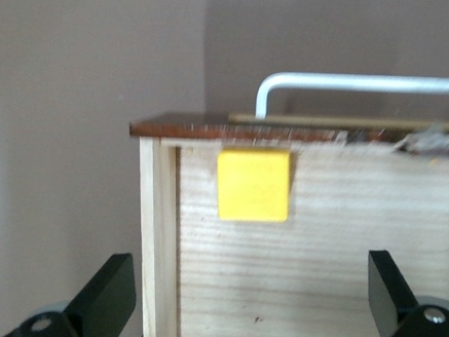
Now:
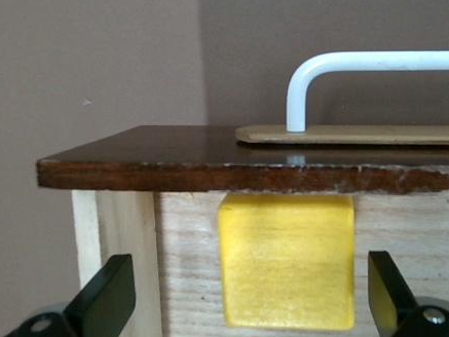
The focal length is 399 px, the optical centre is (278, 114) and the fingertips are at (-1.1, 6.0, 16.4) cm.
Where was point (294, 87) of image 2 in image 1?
[260, 92]
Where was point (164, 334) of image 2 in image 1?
[177, 242]
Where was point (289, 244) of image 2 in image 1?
[254, 173]
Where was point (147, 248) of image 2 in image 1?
[171, 185]
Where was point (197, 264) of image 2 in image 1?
[200, 197]
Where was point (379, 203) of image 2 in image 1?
[310, 161]
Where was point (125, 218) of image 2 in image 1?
[163, 163]
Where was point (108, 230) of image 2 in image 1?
[156, 167]
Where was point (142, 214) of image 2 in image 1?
[170, 164]
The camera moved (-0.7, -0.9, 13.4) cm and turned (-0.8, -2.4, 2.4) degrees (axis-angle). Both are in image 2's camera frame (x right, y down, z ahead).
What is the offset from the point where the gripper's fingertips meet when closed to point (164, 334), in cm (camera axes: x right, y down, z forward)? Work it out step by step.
Match in image 1: (177, 242)
Lens distortion: small
With the camera's turn undone = (177, 242) rotated by (0.8, 2.4, -2.4) degrees = (200, 238)
Parallax in y = 238 − 334 = -96 px
Pixels from centre = 238 − 114 = 124 px
Depth = (focal length × move down − pixels from centre × move ahead) / parallax = (399 × (-0.9) − 124 × 13.4) / (-96) = (-359.1 − 1661.6) / (-96) = -2020.7 / (-96) = 21.0 cm
Right of the camera = (x − centre x) × depth / focal length = (164 − 278) × 21.0 / 399 = -6.0 cm
Down from the camera = (y − centre y) × depth / focal length = (334 − 114) × 21.0 / 399 = 11.6 cm
Offset = (right, down, depth) − fingertips = (-6.0, 11.6, 21.0) − (-1.1, 6.0, 16.4) = (-4.9, 5.6, 4.6) cm
If I closed now, would that point be between the fingertips? no
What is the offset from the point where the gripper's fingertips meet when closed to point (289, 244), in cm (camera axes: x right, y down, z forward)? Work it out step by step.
Match in image 1: (254, 173)
Lens distortion: small
With the camera's turn undone = (254, 173) rotated by (0.8, 2.4, -2.4) degrees = (273, 168)
Parallax in y = 168 − 244 = -76 px
Pixels from centre = 168 − 114 = 54 px
Depth = (focal length × move down − pixels from centre × move ahead) / parallax = (399 × (-0.9) − 54 × 13.4) / (-76) = (-359.1 − 723.6) / (-76) = -1082.7 / (-76) = 14.2 cm
Right of the camera = (x − centre x) × depth / focal length = (289 − 278) × 14.2 / 399 = 0.4 cm
Down from the camera = (y − centre y) × depth / focal length = (244 − 114) × 14.2 / 399 = 4.6 cm
Offset = (right, down, depth) − fingertips = (0.4, 4.6, 14.2) − (-1.1, 6.0, 16.4) = (1.5, -1.4, -2.2) cm
If I closed now, would that point be between the fingertips? maybe
